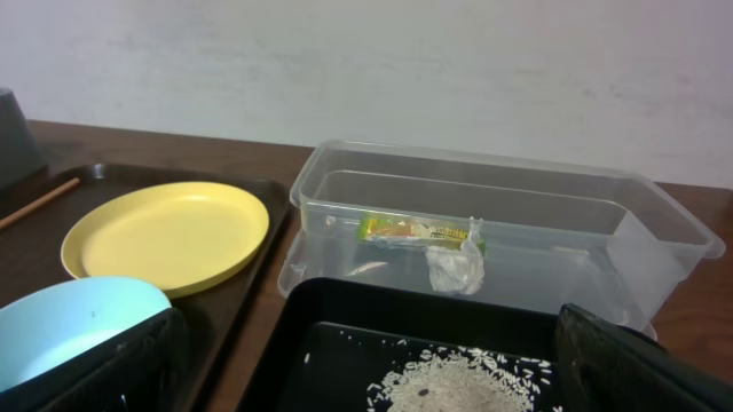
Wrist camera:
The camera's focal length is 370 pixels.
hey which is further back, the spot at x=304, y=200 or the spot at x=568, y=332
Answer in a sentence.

Between the spot at x=304, y=200 and the spot at x=568, y=332, the one lying at greater depth is the spot at x=304, y=200.

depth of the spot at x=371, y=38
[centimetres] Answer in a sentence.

Seen from the camera, the spot at x=371, y=38 lies at a depth of 51.9 centimeters.

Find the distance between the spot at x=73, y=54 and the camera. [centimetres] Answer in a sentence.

The spot at x=73, y=54 is at a depth of 57.7 centimeters.

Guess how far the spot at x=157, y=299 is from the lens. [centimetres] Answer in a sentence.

From the viewpoint of this photo, the spot at x=157, y=299 is 25.2 centimeters away.

